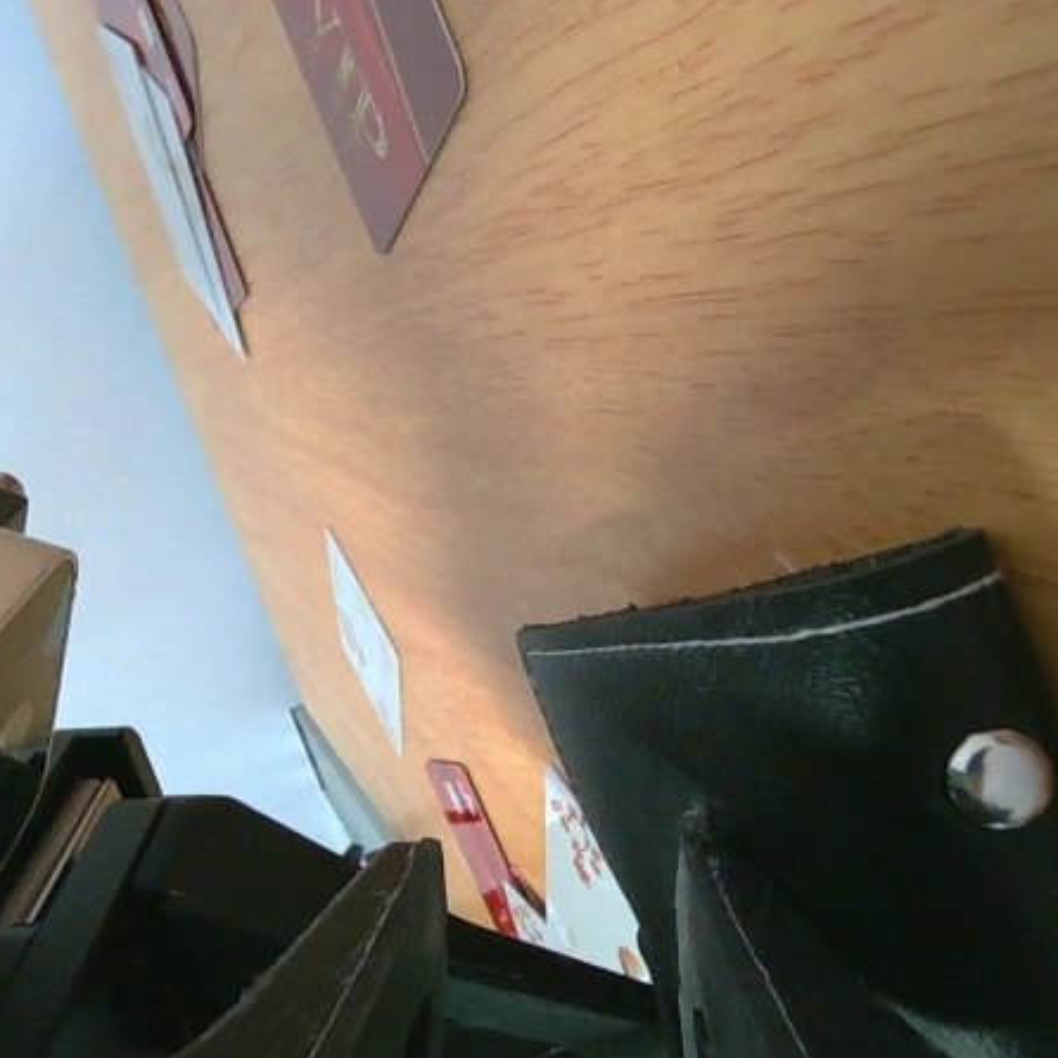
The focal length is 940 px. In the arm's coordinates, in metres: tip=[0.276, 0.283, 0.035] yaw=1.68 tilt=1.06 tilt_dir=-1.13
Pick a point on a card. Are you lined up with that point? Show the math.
Card: pixel (383, 69)
Going straight down, the gripper lands at: (679, 828)
Error right in the picture ≈ -0.092 m
Error up in the picture ≈ 0.054 m
Picture right, in the arm's axes = (cos(yaw), sin(yaw)) = (cos(1.68), sin(1.68)) = (-0.109, 0.994)
Picture up, in the arm's axes = (-sin(yaw), cos(yaw)) = (-0.994, -0.109)
Move = error right × picture right + error up × picture up = -0.092 × (-0.109, 0.994) + 0.054 × (-0.994, -0.109) = (-0.044, -0.097) m
New position = tip + move = (0.276, 0.283) + (-0.044, -0.097) = (0.232, 0.186) m
Distance to move = √((-0.044)² + (-0.097)²) = 0.107 m
Lined up (within 0.02 m)? 0.107 ≥ 0.02, so no
